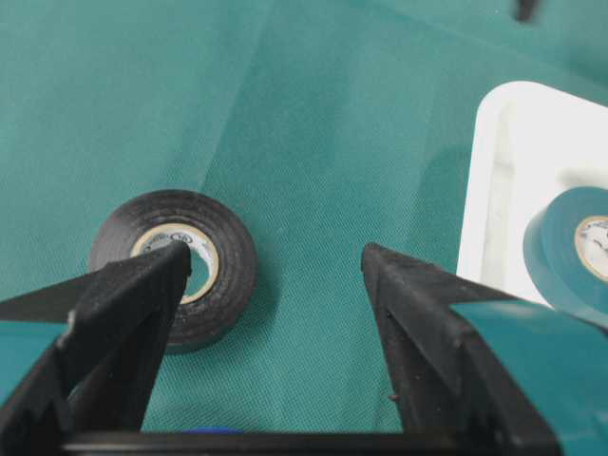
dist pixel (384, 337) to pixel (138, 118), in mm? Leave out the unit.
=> 209
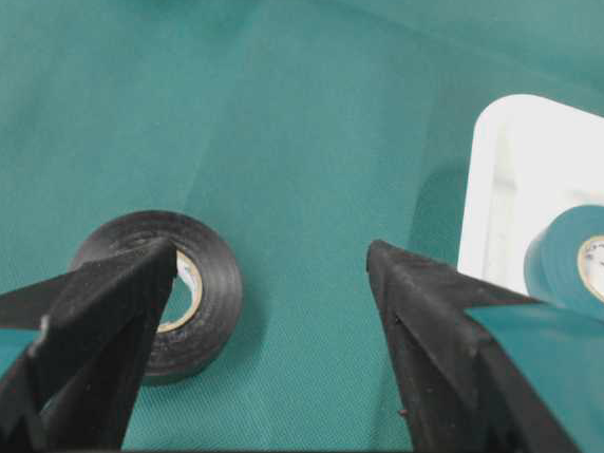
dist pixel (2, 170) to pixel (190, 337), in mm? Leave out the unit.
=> 118
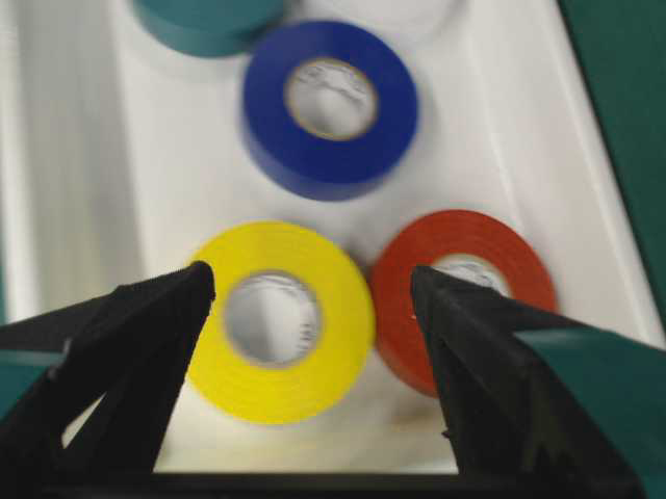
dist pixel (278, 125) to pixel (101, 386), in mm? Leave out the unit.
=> 186
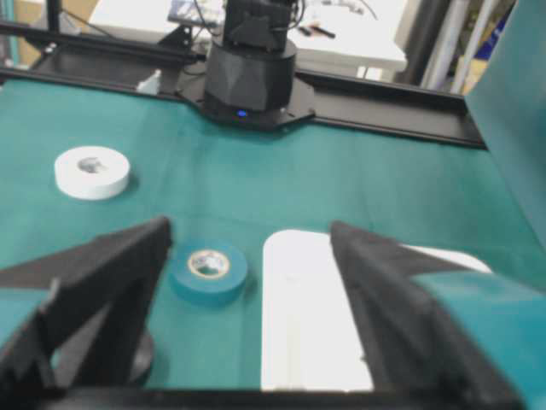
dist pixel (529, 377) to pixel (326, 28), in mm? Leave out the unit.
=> 1214
